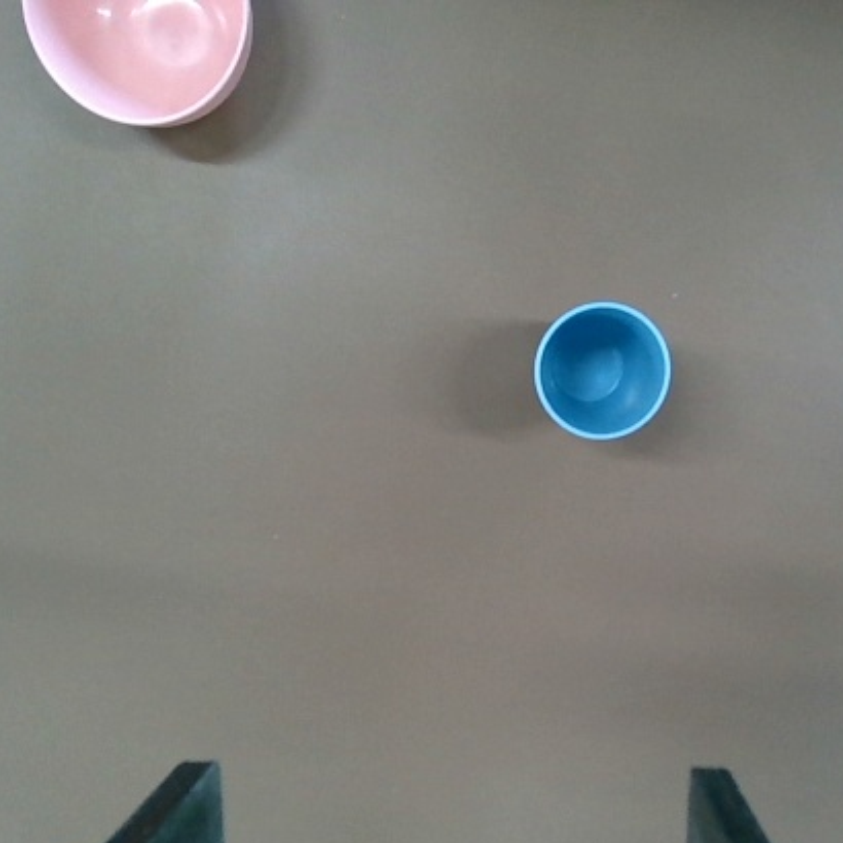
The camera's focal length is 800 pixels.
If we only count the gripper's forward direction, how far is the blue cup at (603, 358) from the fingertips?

408 mm

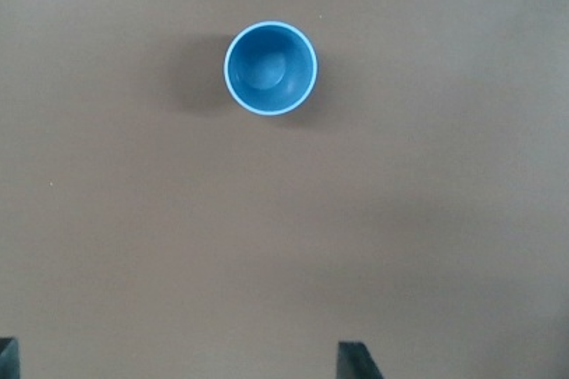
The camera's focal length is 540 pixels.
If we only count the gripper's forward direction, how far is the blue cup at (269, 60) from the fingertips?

407 mm

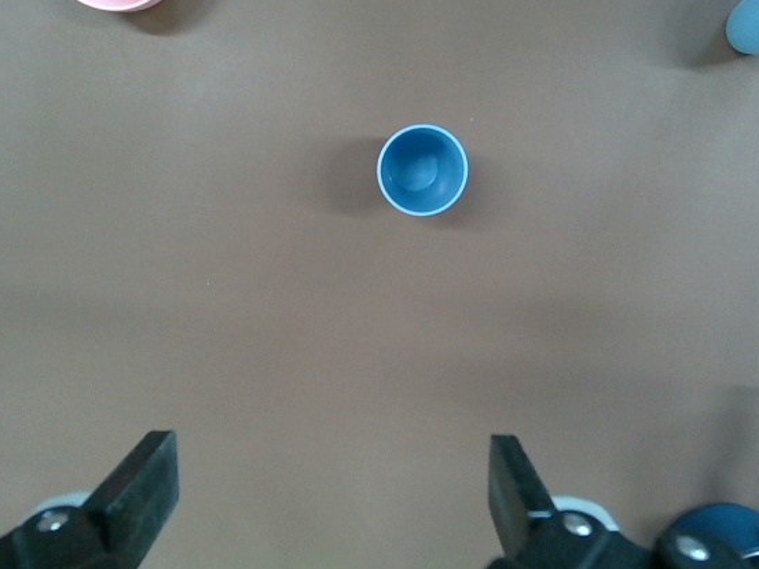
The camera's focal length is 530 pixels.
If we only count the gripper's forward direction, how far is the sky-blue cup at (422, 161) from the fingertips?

410 mm

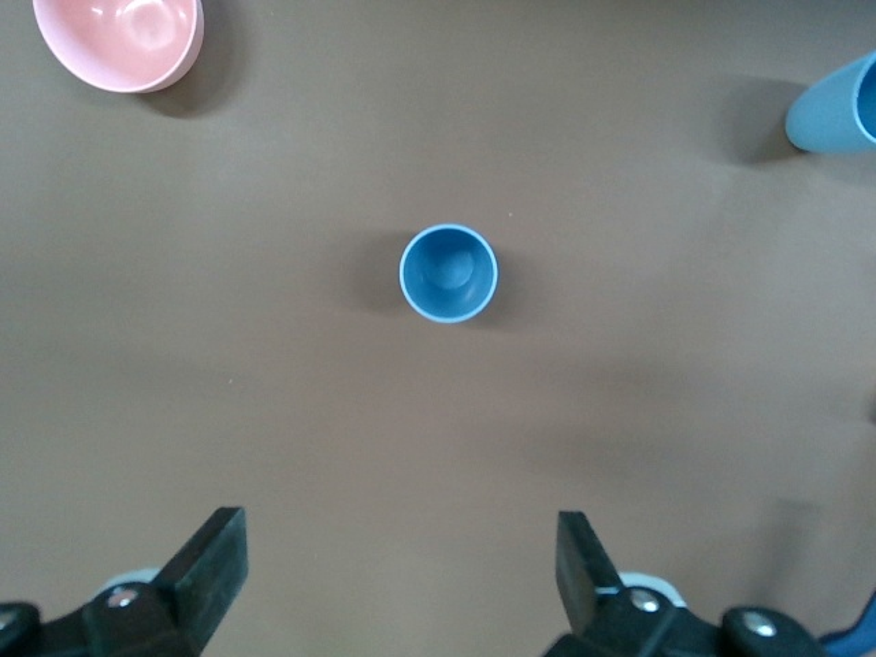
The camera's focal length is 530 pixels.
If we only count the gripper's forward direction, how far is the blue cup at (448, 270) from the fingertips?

375 mm

